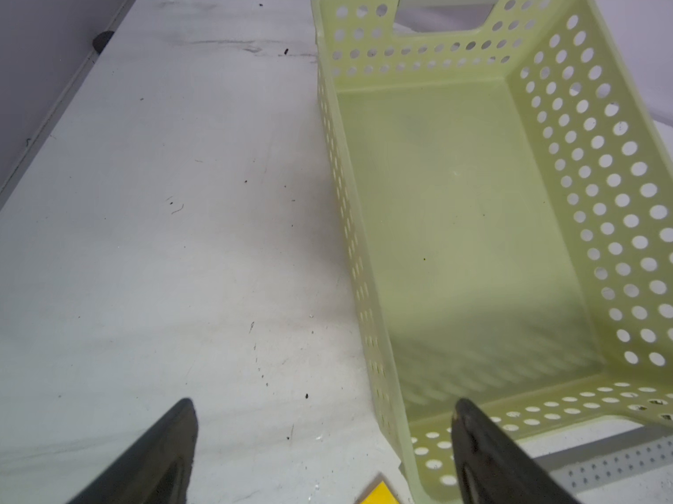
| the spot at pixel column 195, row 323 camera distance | 0.21 meters |
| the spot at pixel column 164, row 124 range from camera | 0.24 meters |
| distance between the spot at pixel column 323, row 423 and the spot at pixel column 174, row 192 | 0.20 meters |
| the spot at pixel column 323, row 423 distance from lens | 0.21 meters |
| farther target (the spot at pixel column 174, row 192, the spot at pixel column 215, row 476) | the spot at pixel column 174, row 192 |
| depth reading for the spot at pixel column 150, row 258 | 0.22 meters |
